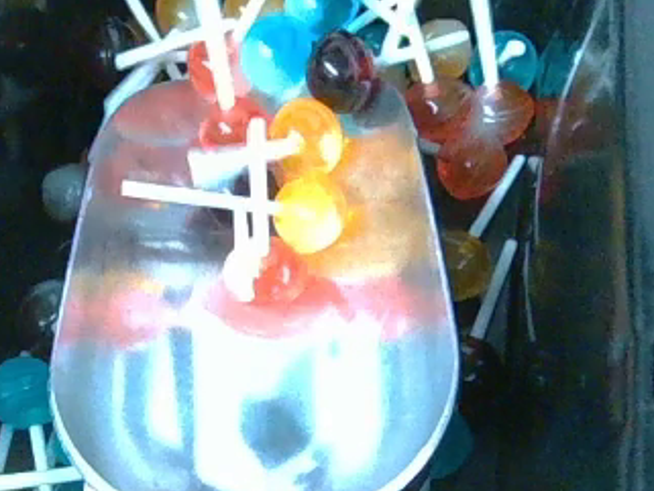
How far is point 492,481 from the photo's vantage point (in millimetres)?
137

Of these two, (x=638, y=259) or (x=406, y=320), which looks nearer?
(x=638, y=259)

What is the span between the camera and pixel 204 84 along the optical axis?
5.74 inches

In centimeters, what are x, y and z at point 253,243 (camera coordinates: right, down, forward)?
(-1.2, 0.0, 12.4)

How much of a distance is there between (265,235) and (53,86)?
0.069 m

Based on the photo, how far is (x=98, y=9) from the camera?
180mm

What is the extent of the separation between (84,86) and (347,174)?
0.236 feet

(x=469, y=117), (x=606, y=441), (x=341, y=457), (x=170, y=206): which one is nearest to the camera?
(x=606, y=441)

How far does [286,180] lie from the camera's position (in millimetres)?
137

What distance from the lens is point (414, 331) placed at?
118mm

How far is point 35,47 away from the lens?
0.157 m

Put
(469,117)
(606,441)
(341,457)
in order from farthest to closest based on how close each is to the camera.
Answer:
1. (469,117)
2. (341,457)
3. (606,441)

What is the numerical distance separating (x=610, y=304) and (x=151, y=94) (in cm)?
9.3

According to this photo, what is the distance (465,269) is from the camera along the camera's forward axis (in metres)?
0.154

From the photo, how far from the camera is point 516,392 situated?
13.5cm

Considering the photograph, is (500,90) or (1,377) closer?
(1,377)

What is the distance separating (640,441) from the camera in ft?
0.238

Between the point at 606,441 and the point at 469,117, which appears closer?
the point at 606,441

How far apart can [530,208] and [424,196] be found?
0.096 ft

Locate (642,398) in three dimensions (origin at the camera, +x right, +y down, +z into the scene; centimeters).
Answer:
(2.8, 1.4, 7.5)

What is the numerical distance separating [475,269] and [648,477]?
0.085 m

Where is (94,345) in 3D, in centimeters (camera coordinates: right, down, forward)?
(-3.4, 1.4, 11.3)

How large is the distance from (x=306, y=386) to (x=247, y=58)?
6.5cm
